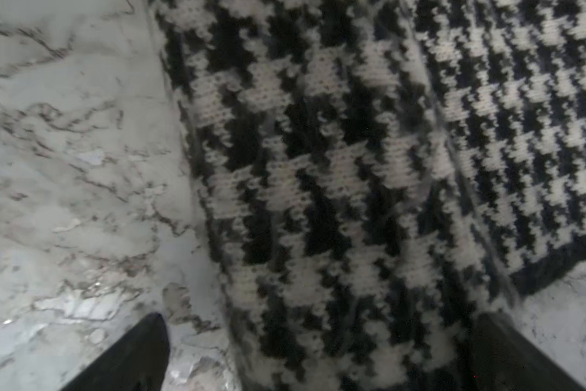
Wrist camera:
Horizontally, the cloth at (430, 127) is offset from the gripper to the right.
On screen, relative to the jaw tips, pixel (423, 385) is lower.
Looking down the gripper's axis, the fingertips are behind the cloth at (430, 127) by 0.028 m.
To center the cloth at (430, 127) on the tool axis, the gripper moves 0.035 m to the right and 0.052 m up.
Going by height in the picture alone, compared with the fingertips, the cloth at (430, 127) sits higher.
